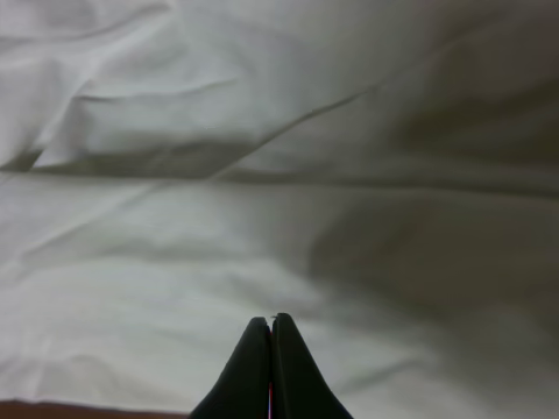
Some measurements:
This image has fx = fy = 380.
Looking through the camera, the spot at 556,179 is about 11cm away.
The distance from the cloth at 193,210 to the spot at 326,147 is 6cm.
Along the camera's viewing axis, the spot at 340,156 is 13cm out.
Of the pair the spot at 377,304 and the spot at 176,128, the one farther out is the spot at 176,128.
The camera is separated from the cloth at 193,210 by 15cm.
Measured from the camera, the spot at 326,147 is 13cm away.
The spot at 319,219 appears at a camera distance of 13cm.
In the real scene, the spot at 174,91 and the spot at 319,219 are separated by 8cm, point to point.
